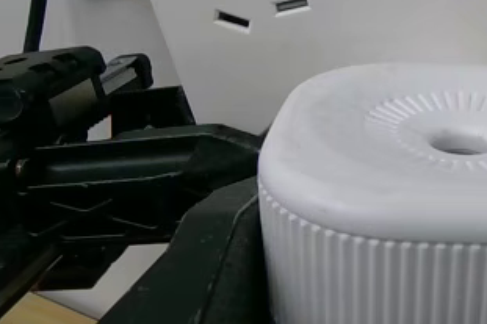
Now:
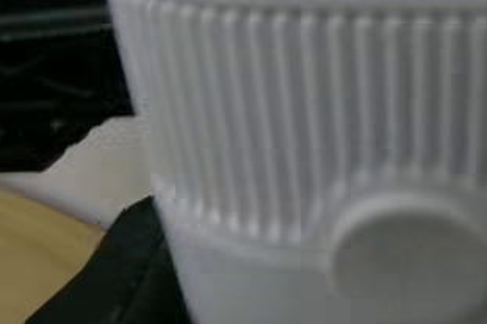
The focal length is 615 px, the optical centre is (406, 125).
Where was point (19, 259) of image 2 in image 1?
out of view
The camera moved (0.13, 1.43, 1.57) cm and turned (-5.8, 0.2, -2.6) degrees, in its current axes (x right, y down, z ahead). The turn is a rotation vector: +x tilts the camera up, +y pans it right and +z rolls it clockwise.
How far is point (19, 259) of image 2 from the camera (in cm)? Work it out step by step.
Same point in image 1: out of view, so can't triangulate
Estimated depth ~ 38.3 cm
